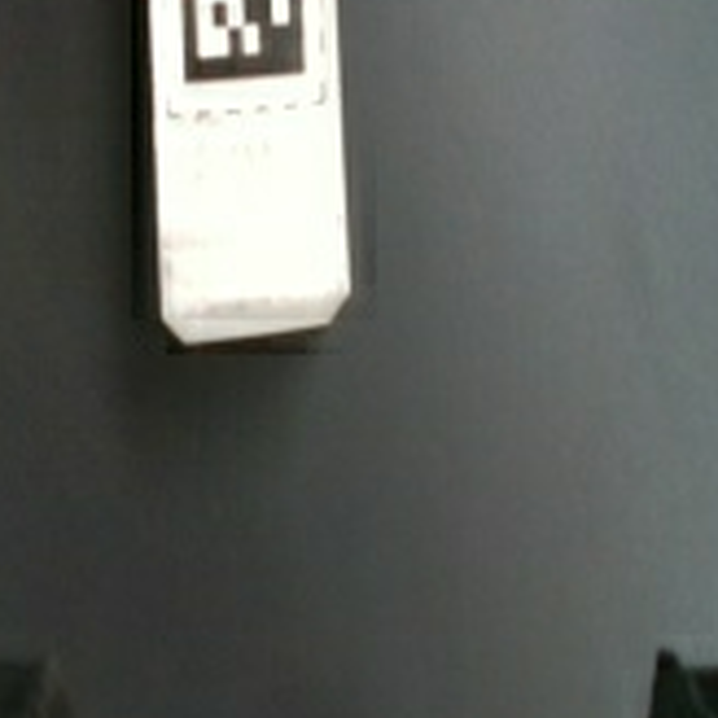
Input: Calculate the distance from the point at column 124, row 352 to the point at column 295, row 45. Give it in meters. Number only.
Output: 0.052
Input: depth of the point at column 492, row 422
Give it in meters. Number only.
Output: 0.148
Input: How far back from the lens is the point at column 124, row 352? Give it in meters. Number only.
Output: 0.137
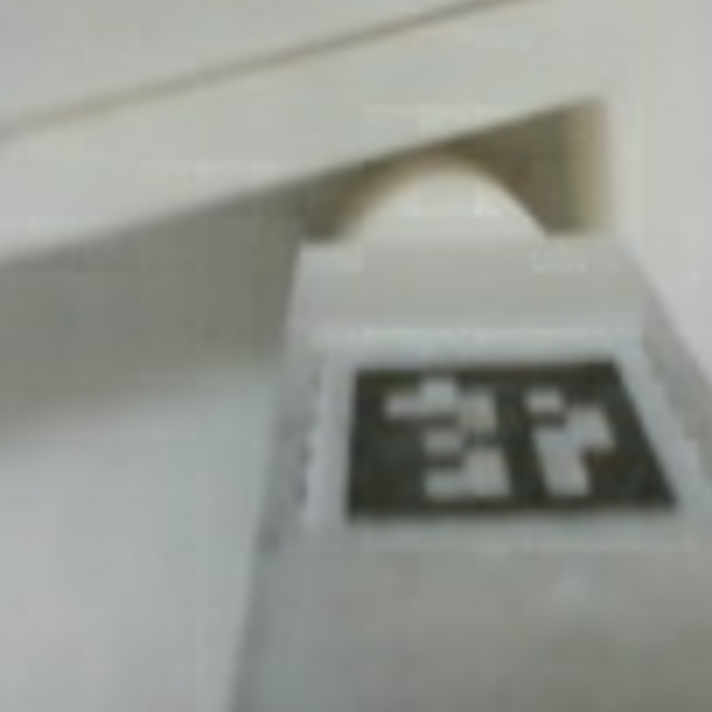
Input: Calculate the distance from the point at column 143, row 178 to the point at column 38, row 268. Give it in meters. Number only.
Output: 0.035
Input: depth of the point at column 45, row 443
Give it in meters. Number only.
Output: 0.145
Input: How far back from the lens is the point at column 38, row 268? Give it in meters. Number only.
Output: 0.143
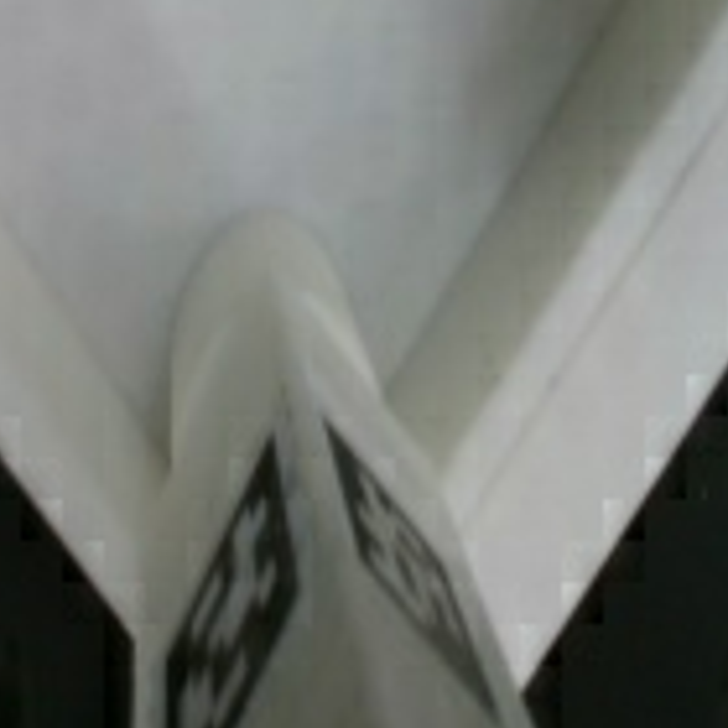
Input: Calculate the distance from the point at column 221, row 293 to the point at column 475, row 158. Give it in meters. Number only.
Output: 0.050
Input: depth of the point at column 221, row 293
Give it in meters. Number only.
Output: 0.131
Input: How far back from the lens is the point at column 273, row 429? Give it in meters. Number only.
Output: 0.096
